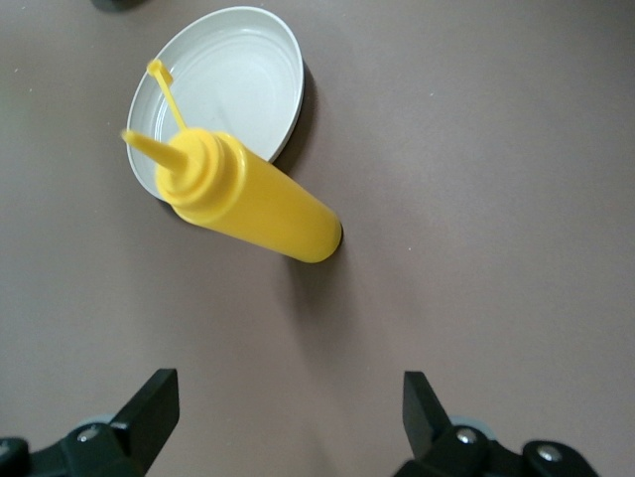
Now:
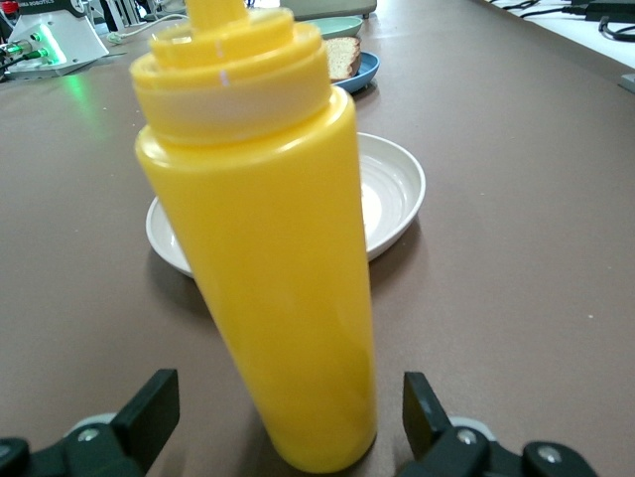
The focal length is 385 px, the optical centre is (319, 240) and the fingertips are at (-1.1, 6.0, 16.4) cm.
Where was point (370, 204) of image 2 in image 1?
[271, 74]
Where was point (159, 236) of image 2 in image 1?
[144, 176]
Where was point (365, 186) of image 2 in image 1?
[259, 57]
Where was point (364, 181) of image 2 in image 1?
[255, 51]
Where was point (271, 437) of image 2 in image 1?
[296, 258]
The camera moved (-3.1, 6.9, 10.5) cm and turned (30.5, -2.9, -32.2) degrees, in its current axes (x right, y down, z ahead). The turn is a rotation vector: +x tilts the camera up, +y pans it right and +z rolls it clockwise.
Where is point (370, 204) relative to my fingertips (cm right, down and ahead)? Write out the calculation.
Match in image 1: (271, 74)
Lens distortion: small
Corrected for the turn = (271, 74) rotated by (-30.5, 2.9, 32.2) degrees = (327, 284)
Disparity in y = 284 - 204 = 80 px
Pixels from centre = 284 - 240 = 44 px
Depth = (focal length * move down - pixels from centre * move ahead) / disparity = (385 * 6.9 - 44 * 10.5) / 80 = (2656.5 - 462) / 80 = 2194.5 / 80 = 27.4 cm
Right of the camera = (x - centre x) * depth / focal length = (370 - 319) * 27.4 / 385 = 3.6 cm
Down from the camera = (y - centre y) * depth / focal length = (204 - 240) * 27.4 / 385 = -2.6 cm
Offset = (right, down, depth) - fingertips = (3.6, -2.6, 27.4) - (-1.1, 6.0, 16.4) = (4.7, -8.6, 11.0) cm
Between the fingers? no
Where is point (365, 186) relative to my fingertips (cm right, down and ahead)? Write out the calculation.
Match in image 1: (259, 57)
Lens distortion: small
Corrected for the turn = (259, 57) rotated by (-30.5, 2.9, 32.2) degrees = (325, 267)
Disparity in y = 267 - 186 = 81 px
Pixels from centre = 267 - 240 = 27 px
Depth = (focal length * move down - pixels from centre * move ahead) / disparity = (385 * 6.9 - 27 * 10.5) / 81 = (2656.5 - 283.5) / 81 = 2373 / 81 = 29.3 cm
Right of the camera = (x - centre x) * depth / focal length = (365 - 319) * 29.3 / 385 = 3.5 cm
Down from the camera = (y - centre y) * depth / focal length = (186 - 240) * 29.3 / 385 = -4.1 cm
Offset = (right, down, depth) - fingertips = (3.5, -4.1, 29.3) - (-1.1, 6.0, 16.4) = (4.6, -10.1, 12.9) cm
Between the fingers? no
